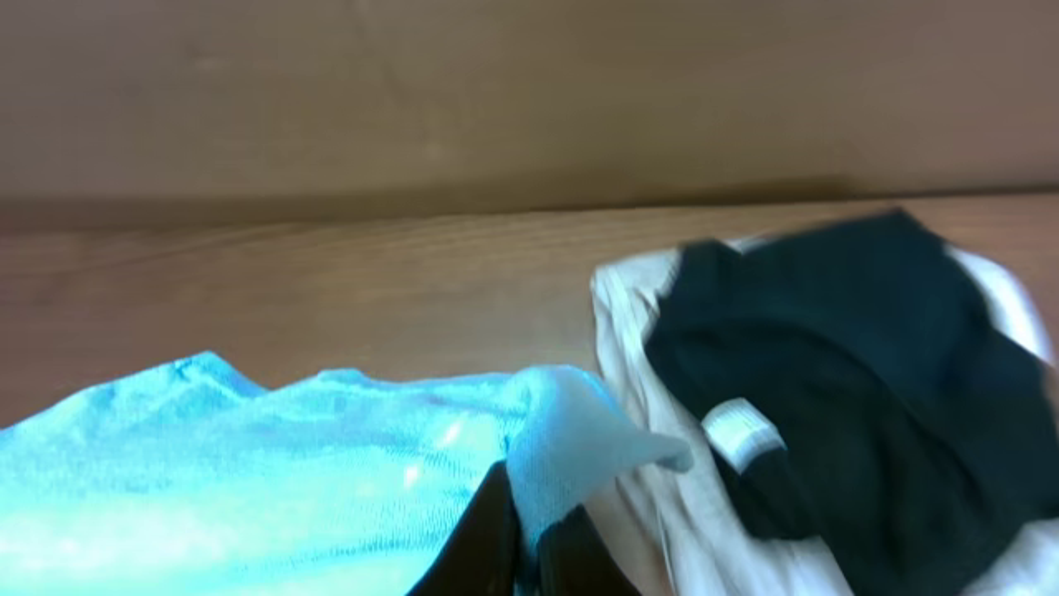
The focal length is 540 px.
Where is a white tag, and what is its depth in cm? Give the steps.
Location: (740, 431)
Edge pixels: (721, 455), (762, 414)
Apparent span = sqrt((762 - 721)**2 + (455 - 414)**2) = 58 px
True span ~ 3.1 cm
Depth = focal length * true span / apparent span = 540 * 3.1 / 58 = 28.9 cm
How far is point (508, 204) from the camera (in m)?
0.465
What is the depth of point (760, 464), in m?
0.271
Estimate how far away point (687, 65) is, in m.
0.298
